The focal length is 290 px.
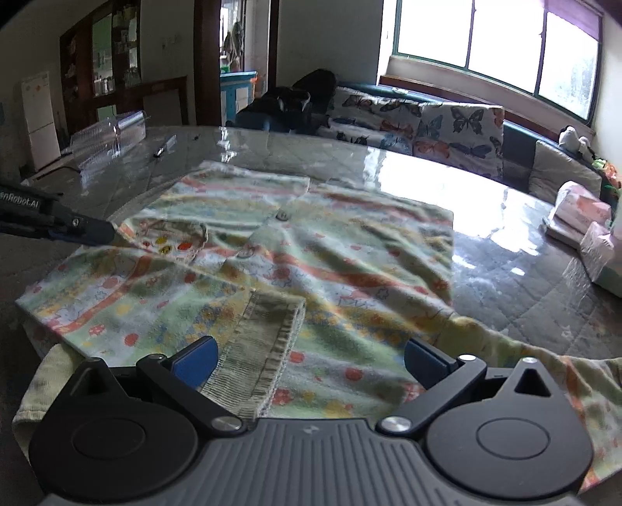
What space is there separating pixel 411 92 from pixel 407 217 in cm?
189.7

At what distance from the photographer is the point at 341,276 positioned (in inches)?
8.85

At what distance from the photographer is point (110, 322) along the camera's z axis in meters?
0.150

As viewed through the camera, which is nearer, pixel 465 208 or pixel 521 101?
pixel 465 208

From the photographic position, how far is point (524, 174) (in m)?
1.442

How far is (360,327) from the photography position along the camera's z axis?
18.1cm

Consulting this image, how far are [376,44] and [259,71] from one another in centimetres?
267.5

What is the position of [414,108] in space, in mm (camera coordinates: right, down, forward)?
(648, -1000, 1510)

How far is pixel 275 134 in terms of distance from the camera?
1.791ft

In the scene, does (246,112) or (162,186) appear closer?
(162,186)

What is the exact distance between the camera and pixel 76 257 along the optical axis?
0.199 m

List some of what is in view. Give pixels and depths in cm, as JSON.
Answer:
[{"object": "patterned shirt", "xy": [303, 249], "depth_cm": 25.1}, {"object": "table", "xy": [524, 249], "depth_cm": 27.9}]

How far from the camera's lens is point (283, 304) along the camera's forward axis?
0.185 meters

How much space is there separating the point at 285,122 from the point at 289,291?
1.458 metres

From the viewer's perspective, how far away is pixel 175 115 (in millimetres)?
2358

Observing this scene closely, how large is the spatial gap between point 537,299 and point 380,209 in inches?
7.64

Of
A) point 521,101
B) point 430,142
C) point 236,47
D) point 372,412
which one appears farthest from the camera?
point 236,47

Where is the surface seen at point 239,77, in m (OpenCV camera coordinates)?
(-0.851, -2.328, 2.867)
